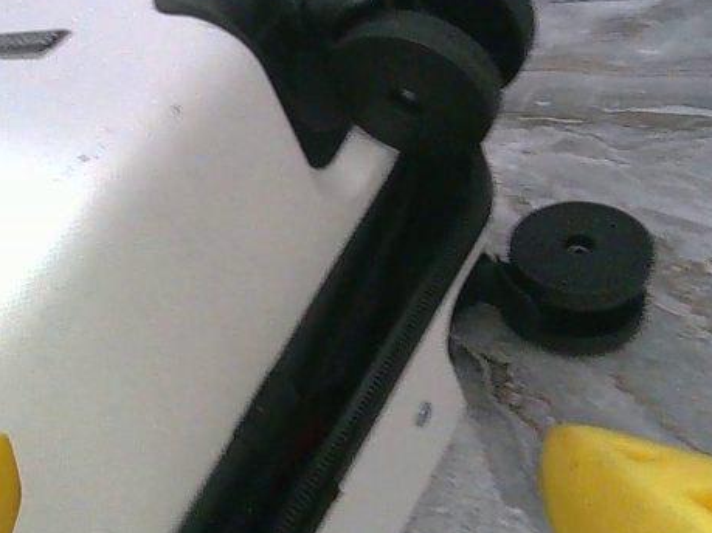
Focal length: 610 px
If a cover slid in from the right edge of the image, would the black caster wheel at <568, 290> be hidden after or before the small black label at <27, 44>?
before
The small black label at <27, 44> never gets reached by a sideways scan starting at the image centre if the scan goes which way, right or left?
right
